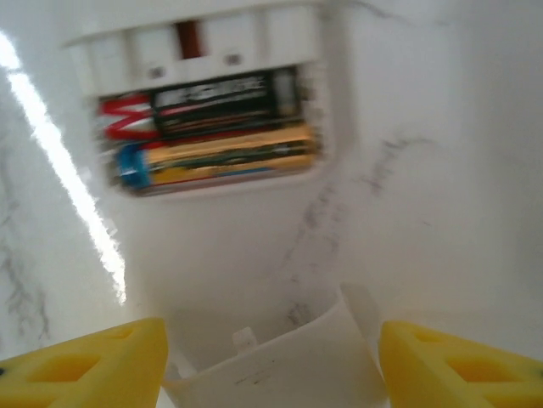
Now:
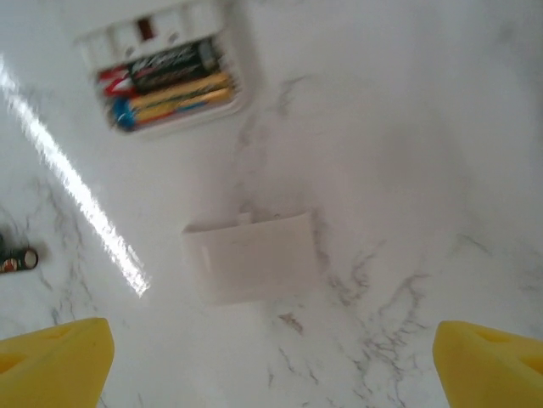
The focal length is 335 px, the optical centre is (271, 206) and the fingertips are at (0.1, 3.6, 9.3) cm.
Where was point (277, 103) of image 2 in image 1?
[367, 174]
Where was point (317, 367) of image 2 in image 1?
out of view
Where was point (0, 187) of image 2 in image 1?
out of view
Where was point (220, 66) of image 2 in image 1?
[302, 117]
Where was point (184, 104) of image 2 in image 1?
[234, 168]
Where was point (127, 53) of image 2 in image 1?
[153, 73]
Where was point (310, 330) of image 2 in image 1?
out of view
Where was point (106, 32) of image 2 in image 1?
[121, 34]
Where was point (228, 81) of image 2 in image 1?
[312, 142]
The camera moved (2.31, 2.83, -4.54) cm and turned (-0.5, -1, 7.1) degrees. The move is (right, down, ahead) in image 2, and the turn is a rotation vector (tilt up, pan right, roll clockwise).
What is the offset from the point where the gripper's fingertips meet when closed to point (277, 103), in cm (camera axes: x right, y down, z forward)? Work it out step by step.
In image 1: (367, 174)
Lens distortion: small
Without the rotation = (367, 174) rotated by (0.5, 1, -7.1) degrees = (369, 159)
Parallax in x = 369 − 277 = 92 px
Pixels from centre = 369 − 271 = 98 px
Depth = (focal length × move right − pixels from centre × move ahead) ÷ parallax = (335 × 2.31 − 98 × (-4.54)) ÷ 92 = (773.85 − (-444.92)) ÷ 92 = 1218.77 ÷ 92 = 13.2 cm
Right of the camera = (x − centre x) × depth ÷ focal length = (277 − 271) × 13.2 ÷ 335 = 0.2 cm
Down from the camera = (y − centre y) × depth ÷ focal length = (103 − 206) × 13.2 ÷ 335 = -4.1 cm
From the fingertips = (right, down, depth) − fingertips = (0.2, -4.1, 13.2) − (0.1, 3.6, 9.3) = (0.1, -7.7, 3.9) cm
Between the fingers? no
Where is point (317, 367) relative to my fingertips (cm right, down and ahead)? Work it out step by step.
In image 1: out of view, so can't triangulate
Estimated depth ≈ 16.4 cm
Right of the camera = (x − centre x) × depth ÷ focal length = (317 − 271) × 16.4 ÷ 335 = 2.3 cm
Down from the camera = (y − centre y) × depth ÷ focal length = (367 − 206) × 16.4 ÷ 335 = 7.9 cm
From the fingertips = (right, down, depth) − fingertips = (2.3, 7.9, 16.4) − (0.1, 3.6, 9.3) = (2.2, 4.3, 7.1) cm
Between the fingers? no
